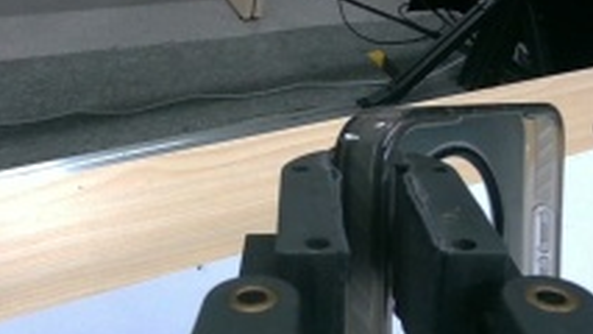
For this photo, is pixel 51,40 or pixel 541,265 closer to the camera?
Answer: It's pixel 541,265.
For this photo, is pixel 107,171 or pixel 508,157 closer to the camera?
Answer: It's pixel 508,157.
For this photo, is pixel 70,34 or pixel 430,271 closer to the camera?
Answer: It's pixel 430,271.
